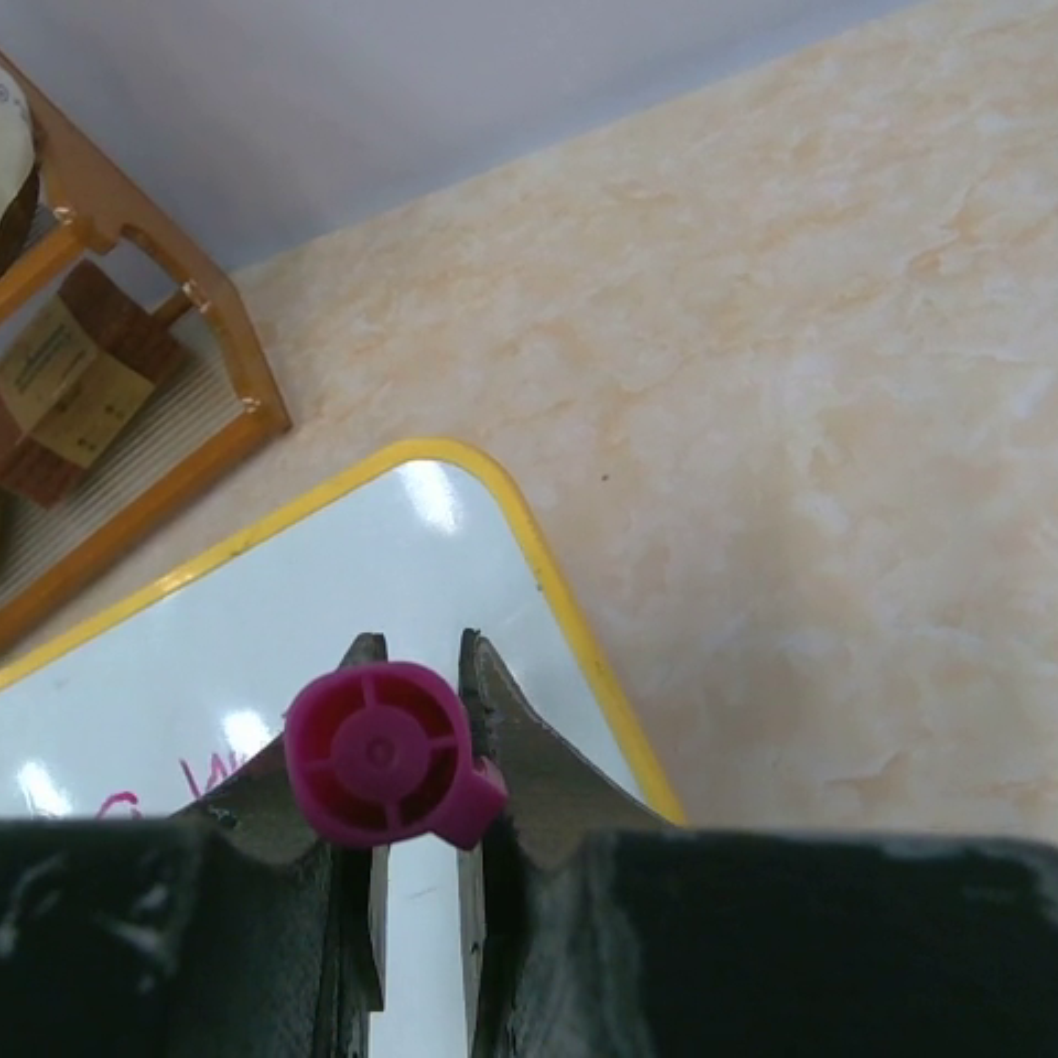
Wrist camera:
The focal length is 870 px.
Tell me if the magenta end cap would slide into a 40 mm opening without touching the sides. Answer in JSON.
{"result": true}

Of the whiteboard and the magenta end cap, which sits deeper in the scene? Answer in JSON.
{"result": "whiteboard"}

